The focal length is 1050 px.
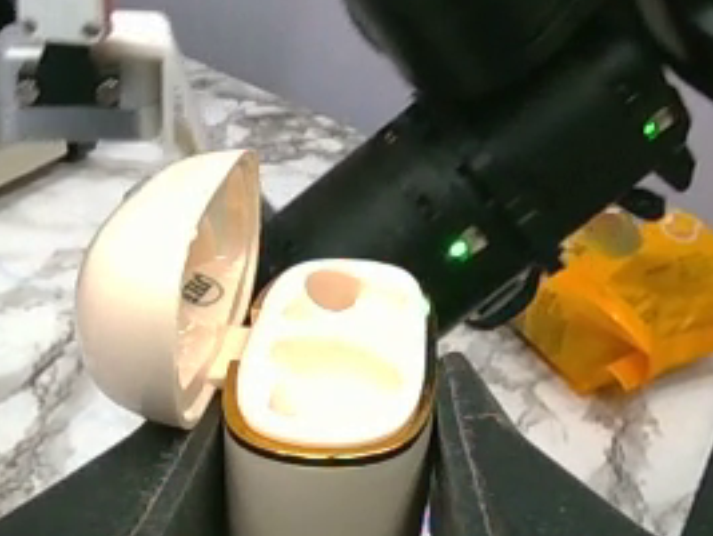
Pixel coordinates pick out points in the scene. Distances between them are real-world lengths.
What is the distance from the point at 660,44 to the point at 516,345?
14.88 inches

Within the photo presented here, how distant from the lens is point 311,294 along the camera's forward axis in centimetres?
13.3

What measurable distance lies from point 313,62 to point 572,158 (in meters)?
0.652

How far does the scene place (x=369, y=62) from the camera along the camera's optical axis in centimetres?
86.8

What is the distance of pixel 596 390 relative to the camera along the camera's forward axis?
606 mm

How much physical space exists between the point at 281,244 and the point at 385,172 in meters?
0.033

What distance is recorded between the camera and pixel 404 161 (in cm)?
27.1

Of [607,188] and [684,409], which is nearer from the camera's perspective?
[607,188]

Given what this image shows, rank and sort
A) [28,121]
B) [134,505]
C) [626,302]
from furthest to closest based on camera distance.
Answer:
[626,302] > [28,121] > [134,505]

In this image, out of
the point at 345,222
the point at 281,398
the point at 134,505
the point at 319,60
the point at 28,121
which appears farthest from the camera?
the point at 319,60

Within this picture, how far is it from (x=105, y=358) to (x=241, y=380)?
0.015 metres

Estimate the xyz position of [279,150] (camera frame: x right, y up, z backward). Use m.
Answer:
(-0.057, 0.088, -0.784)

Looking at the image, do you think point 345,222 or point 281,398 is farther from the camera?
point 345,222

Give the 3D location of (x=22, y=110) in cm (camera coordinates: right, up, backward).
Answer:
(-7.8, 3.7, -24.5)

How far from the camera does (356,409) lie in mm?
112

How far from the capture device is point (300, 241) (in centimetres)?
27.1

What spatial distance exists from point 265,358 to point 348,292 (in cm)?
2.0

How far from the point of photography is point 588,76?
10.16 inches

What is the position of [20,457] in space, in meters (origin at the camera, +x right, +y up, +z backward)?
(-0.148, -0.083, -0.466)

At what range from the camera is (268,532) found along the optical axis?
0.111m

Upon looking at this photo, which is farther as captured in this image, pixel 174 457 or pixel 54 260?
pixel 54 260

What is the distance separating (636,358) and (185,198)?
0.494 m

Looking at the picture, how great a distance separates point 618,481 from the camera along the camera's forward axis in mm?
541
